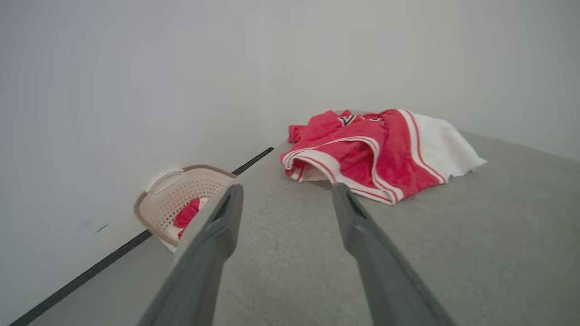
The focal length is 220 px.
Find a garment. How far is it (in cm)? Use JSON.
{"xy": [391, 152], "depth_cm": 30.9}
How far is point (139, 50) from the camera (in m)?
0.519
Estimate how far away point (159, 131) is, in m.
0.635
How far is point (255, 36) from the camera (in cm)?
77.5
